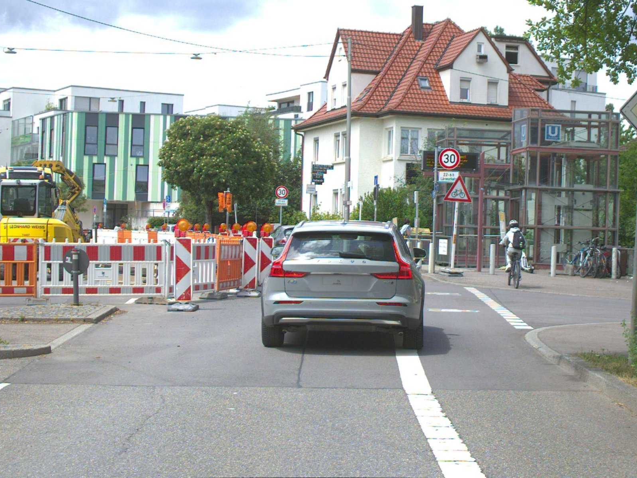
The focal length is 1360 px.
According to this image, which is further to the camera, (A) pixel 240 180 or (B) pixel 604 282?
(A) pixel 240 180

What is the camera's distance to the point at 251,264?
88.3ft

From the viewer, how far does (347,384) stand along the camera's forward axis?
12.4 meters

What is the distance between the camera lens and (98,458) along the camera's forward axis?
28.4ft

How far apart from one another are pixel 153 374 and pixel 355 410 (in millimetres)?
2926

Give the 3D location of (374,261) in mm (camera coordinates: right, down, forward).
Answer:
(602, 233, 14589)

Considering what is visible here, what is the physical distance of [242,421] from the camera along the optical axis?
10170 mm

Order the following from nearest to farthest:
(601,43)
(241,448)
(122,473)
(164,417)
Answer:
(122,473)
(241,448)
(164,417)
(601,43)

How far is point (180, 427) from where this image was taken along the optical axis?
387 inches

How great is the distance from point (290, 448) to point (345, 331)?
5.80m

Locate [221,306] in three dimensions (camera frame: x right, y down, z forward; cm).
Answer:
(-163, 113, 2300)

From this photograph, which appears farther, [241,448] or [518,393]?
[518,393]

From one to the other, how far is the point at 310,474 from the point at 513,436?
210 centimetres

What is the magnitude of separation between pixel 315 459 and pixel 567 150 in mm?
34309

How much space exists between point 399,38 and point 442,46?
361 cm

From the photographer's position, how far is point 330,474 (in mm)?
8179

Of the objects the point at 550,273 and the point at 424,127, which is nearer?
the point at 550,273

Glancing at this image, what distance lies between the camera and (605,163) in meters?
42.4

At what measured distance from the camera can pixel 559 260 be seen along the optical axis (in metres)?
42.1

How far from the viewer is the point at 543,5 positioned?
14.9 metres

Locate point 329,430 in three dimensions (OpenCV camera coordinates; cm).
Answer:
(8, 136, 978)

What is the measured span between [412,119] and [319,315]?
57161 mm

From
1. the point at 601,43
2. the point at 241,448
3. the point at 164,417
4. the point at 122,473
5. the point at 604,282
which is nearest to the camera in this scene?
the point at 122,473
